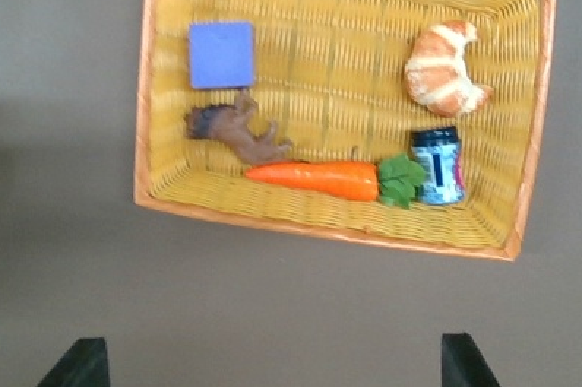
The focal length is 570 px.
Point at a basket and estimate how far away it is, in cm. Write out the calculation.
Pixel: (338, 10)
Edges: (141, 62), (542, 119)
Size in pixels = sqrt((542 - 141)^2 + (119 - 62)^2) = 405 px
Real size: about 38.8 cm
Distance from the camera = focal length * real size / size in pixels = 570 * 38.8 / 405 = 54.6 cm
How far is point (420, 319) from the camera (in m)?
0.625
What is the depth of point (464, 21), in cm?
59.6
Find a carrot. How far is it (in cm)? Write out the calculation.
Pixel: (342, 178)
Edges: (255, 181), (378, 181)
Size in pixels = 378 - 255 = 123 px
Real size: about 12.9 cm
Distance from the camera = focal length * real size / size in pixels = 570 * 12.9 / 123 = 59.8 cm
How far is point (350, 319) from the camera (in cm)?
62.6
